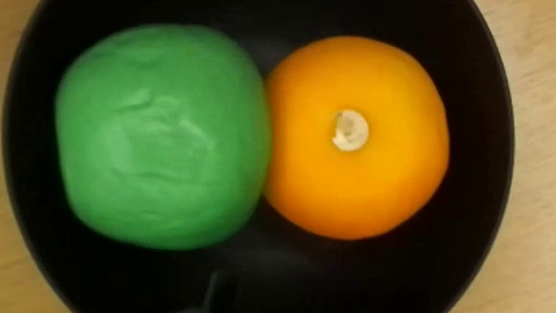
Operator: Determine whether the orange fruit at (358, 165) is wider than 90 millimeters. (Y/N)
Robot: N
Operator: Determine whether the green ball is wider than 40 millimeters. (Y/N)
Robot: Y
